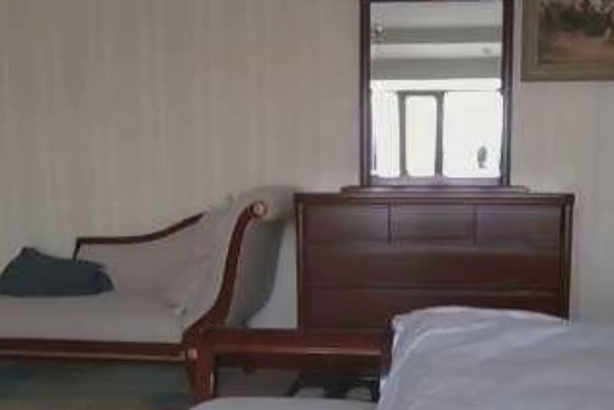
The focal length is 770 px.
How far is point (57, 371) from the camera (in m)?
3.65
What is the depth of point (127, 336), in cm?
311.8
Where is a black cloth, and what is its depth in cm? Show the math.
Position in the image: (34, 274)
Edges: (2, 272), (104, 272)
Span in pixels = 104 - 2 = 102 px
Real span ~ 44.2 cm
Depth = focal length * real span / span in pixels = 770 * 44.2 / 102 = 333.7 cm
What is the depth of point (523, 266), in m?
3.19
